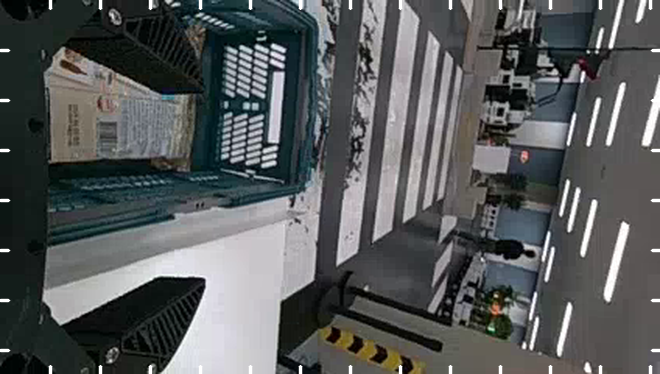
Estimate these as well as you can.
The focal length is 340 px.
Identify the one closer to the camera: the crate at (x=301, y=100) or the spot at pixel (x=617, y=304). crate at (x=301, y=100)
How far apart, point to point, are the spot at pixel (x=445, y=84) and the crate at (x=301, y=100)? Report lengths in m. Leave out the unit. 4.98
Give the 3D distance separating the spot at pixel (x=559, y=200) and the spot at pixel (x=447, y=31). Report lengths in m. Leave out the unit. 10.26
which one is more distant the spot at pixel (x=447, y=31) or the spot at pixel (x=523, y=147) spot at pixel (x=523, y=147)
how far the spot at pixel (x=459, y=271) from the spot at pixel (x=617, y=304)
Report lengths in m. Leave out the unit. 5.69
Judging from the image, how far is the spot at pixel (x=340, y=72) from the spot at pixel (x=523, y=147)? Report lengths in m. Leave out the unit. 14.14
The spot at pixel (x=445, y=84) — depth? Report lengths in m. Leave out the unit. 4.88
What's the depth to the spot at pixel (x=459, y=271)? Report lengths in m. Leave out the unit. 10.34
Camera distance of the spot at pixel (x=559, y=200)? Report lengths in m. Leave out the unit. 11.92
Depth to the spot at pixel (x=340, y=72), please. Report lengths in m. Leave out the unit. 2.25
